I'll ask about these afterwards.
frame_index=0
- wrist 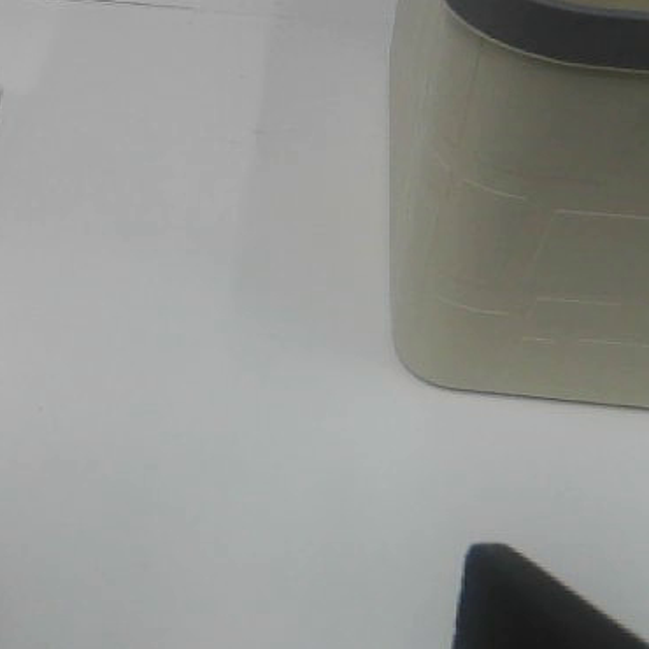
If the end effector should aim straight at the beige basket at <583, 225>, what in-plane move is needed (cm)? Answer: 15.2 to the right; 0.7 up
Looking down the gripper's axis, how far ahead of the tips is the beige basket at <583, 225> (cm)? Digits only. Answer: 24.8
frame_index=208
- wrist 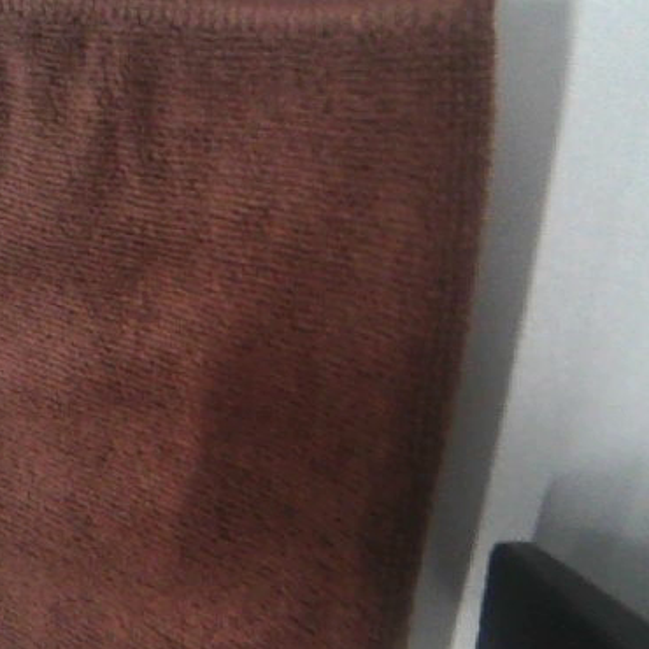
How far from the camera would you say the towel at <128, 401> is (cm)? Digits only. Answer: 16.0
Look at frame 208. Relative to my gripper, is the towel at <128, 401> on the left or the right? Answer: left
